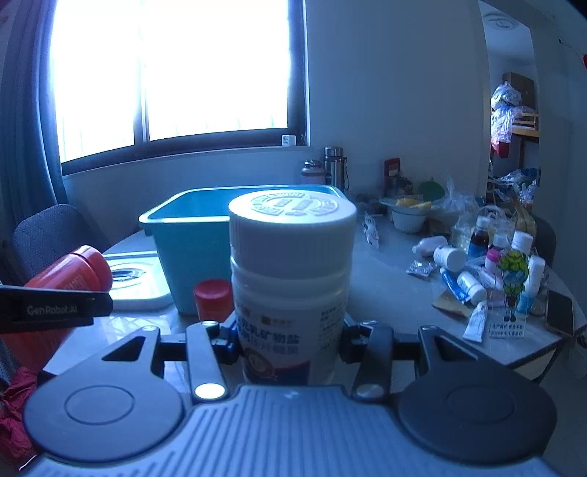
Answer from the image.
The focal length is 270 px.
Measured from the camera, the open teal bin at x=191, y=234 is thirty-five centimetres away.
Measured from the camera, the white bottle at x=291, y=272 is eight centimetres away.
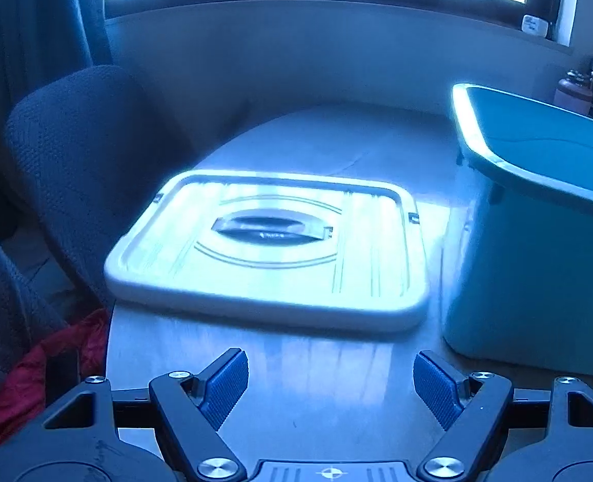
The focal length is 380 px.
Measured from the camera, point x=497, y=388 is eight centimetres away.
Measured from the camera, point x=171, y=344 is thirty centimetres away.
